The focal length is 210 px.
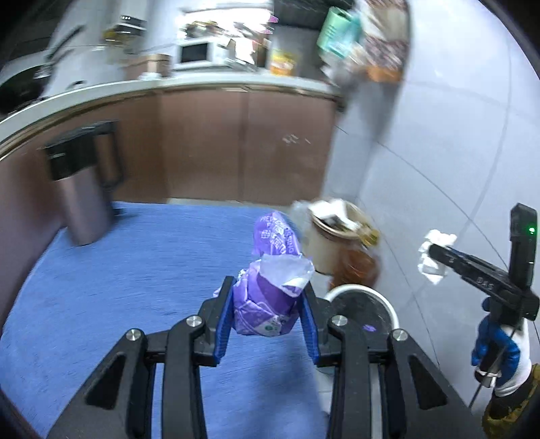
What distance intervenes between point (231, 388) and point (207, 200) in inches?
42.95

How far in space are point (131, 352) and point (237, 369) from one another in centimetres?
19.8

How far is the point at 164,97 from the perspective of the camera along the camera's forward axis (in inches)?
31.22

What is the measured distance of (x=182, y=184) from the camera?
43.43 inches

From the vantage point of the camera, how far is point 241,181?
1101 mm

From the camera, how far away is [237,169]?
105.6 cm

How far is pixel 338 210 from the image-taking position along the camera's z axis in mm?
889

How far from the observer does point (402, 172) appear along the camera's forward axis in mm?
600

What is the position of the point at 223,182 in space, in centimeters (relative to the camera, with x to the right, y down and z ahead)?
(-24.3, -24.1, 110.3)

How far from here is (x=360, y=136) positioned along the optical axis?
76.5 cm

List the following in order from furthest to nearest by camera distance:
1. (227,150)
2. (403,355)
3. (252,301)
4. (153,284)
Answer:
(227,150), (153,284), (252,301), (403,355)

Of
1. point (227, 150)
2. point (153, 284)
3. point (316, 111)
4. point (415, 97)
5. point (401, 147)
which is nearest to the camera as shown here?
point (153, 284)

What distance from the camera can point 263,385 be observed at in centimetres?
19.2

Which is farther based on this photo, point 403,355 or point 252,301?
point 252,301

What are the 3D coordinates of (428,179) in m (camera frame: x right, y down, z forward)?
(0.477, -0.138, 0.464)

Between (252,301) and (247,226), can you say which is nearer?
(252,301)

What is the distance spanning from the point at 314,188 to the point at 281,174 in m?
0.21

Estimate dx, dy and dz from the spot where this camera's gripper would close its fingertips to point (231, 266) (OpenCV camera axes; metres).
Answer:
(-0.061, 0.032, 0.211)

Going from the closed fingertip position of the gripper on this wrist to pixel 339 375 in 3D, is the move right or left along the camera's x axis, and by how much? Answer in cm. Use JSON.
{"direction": "right", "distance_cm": 2.4}

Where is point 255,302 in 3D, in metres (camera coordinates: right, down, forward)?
(-0.006, 0.039, 0.101)

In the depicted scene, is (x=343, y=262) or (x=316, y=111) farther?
(x=316, y=111)

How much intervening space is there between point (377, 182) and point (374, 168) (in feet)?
0.23

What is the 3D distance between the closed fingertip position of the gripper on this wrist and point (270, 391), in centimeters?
16.8

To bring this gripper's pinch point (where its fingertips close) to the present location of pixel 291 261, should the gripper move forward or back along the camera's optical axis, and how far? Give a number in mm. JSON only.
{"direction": "back", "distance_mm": 22}

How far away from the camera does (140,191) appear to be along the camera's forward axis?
813mm

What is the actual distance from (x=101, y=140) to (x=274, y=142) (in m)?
0.80

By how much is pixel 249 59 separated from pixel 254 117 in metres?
0.68
